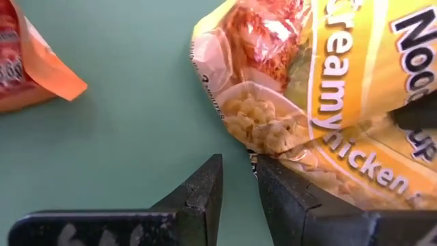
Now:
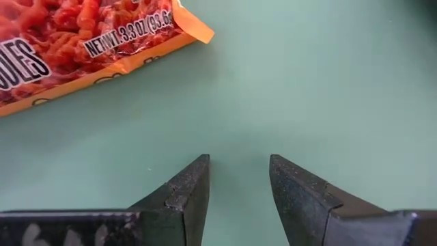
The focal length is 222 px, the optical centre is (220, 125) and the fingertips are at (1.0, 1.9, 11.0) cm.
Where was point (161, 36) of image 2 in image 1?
[4, 90]
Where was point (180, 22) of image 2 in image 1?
[35, 74]
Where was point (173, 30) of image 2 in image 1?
[24, 83]
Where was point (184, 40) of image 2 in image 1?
[40, 95]
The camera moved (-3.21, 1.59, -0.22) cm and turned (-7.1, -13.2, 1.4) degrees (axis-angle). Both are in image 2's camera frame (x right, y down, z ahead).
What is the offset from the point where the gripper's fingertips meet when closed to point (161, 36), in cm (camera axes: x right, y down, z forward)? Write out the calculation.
Match in image 1: (4, 90)
Lens distortion: small
Without the rotation = (4, 90) rotated by (7.1, 13.2, -1.4) degrees = (82, 73)
Shift in x = 82 - 161 = -79 px
Pixels from centre = 82 - 220 = -138 px
Depth = (focal length * move right - pixels from centre * move ahead) / shift = (222 * (-3.21) - (-138) * (-0.22)) / (-79) = (-712.62 - 30.36) / (-79) = -742.98 / (-79) = 9.4 cm
Right of the camera = (x - centre x) * depth / focal length = (161 - 220) * 9.4 / 222 = -2.5 cm
Down from the camera = (y - centre y) * depth / focal length = (36 - 125) * 9.4 / 222 = -3.8 cm
Offset = (right, down, depth) - fingertips = (-2.5, -3.8, 9.4) - (1.0, 1.9, 11.0) = (-3.5, -5.7, -1.6) cm
Would closing now pinch that exact spot? no
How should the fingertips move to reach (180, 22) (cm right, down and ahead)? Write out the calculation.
Match in image 1: (35, 74)
Lens distortion: small
Without the rotation = (35, 74) rotated by (7.1, 13.2, -1.4) degrees = (103, 57)
Shift in x = 103 - 180 = -77 px
Pixels from centre = 103 - 220 = -117 px
Depth = (focal length * move right - pixels from centre * move ahead) / shift = (222 * (-3.21) - (-117) * (-0.22)) / (-77) = (-712.62 - 25.74) / (-77) = -738.36 / (-77) = 9.6 cm
Right of the camera = (x - centre x) * depth / focal length = (180 - 220) * 9.6 / 222 = -1.7 cm
Down from the camera = (y - centre y) * depth / focal length = (22 - 125) * 9.6 / 222 = -4.5 cm
Offset = (right, down, depth) - fingertips = (-1.7, -4.5, 9.6) - (1.0, 1.9, 11.0) = (-2.7, -6.4, -1.4) cm
Would closing now pinch that exact spot? no
